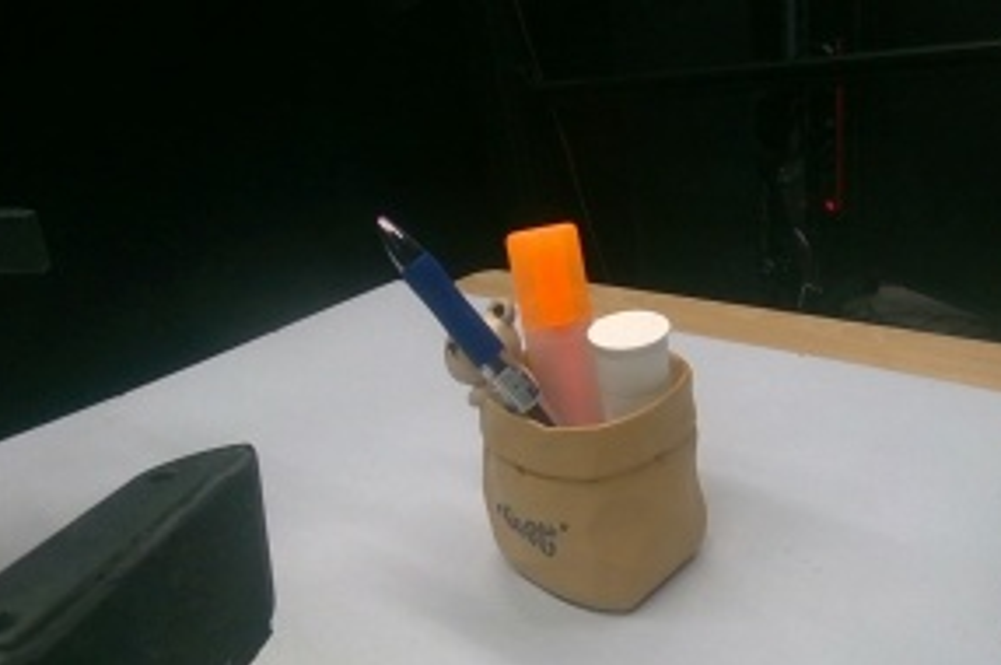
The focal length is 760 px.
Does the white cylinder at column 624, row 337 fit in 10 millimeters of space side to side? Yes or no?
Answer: no
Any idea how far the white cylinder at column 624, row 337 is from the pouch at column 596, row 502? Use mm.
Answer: 54
